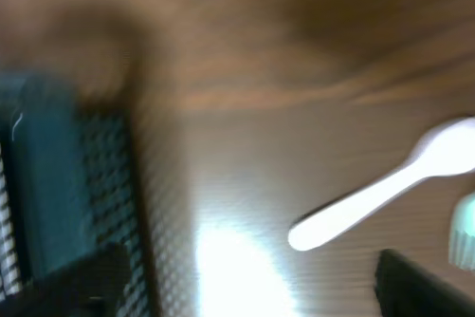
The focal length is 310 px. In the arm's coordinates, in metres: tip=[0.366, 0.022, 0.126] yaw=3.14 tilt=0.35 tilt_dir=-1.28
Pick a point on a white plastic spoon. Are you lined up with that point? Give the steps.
White plastic spoon: at (458, 147)
Where the gripper would land: (269, 186)
Error right in the picture ≈ 0.132 m
Error up in the picture ≈ 0.031 m
Picture right, in the arm's axes = (cos(yaw), sin(yaw)) = (cos(3.14), sin(3.14)) = (-1.000, 0.002)
Picture up, in the arm's axes = (-sin(yaw), cos(yaw)) = (-0.002, -1.000)
Move = error right × picture right + error up × picture up = 0.132 × (-1.000, 0.002) + 0.031 × (-0.002, -1.000) = (-0.132, -0.031) m
Target = tip + move = (0.366, 0.022) + (-0.132, -0.031) = (0.234, -0.009) m
Distance to move = √((-0.132)² + (-0.031)²) = 0.136 m
Lined up (within 0.02 m)? 0.136 ≥ 0.02, so no
